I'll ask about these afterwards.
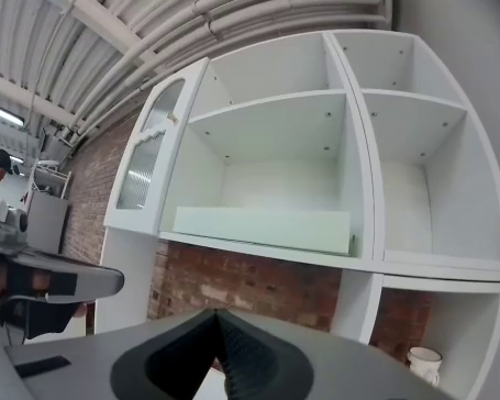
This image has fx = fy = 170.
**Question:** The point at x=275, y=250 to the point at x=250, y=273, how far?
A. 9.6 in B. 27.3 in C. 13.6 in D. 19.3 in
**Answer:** C

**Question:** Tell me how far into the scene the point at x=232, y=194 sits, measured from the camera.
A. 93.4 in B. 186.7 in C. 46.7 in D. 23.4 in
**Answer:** D

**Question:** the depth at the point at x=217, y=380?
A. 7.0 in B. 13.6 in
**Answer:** B

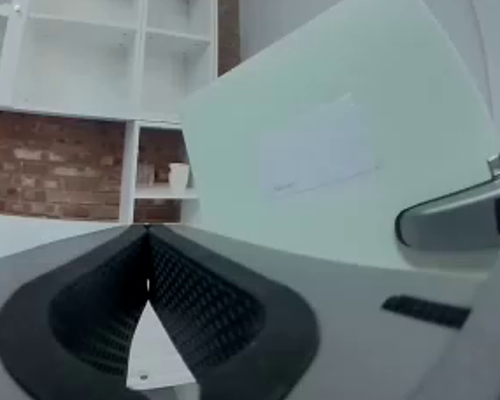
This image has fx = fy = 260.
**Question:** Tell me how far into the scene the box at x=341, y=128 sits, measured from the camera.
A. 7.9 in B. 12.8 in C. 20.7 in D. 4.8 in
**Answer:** A

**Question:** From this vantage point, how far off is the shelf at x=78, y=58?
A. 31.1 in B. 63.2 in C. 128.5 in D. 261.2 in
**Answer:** A

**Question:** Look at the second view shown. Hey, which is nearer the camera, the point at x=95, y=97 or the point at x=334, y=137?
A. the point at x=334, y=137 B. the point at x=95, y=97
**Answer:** A

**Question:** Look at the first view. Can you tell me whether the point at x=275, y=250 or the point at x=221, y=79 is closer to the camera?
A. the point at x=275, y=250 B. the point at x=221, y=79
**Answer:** A

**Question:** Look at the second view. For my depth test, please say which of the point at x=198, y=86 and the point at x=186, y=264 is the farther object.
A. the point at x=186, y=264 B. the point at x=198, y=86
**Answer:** B

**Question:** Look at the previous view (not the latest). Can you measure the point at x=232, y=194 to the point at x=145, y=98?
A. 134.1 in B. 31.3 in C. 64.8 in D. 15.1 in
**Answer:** C

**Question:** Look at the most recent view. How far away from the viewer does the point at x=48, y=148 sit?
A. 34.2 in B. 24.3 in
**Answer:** A

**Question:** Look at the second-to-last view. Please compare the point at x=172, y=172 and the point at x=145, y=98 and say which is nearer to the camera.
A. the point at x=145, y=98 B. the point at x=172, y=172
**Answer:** B

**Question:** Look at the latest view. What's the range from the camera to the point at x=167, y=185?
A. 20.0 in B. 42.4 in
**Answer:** B

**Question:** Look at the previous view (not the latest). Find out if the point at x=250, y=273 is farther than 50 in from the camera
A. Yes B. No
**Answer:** B

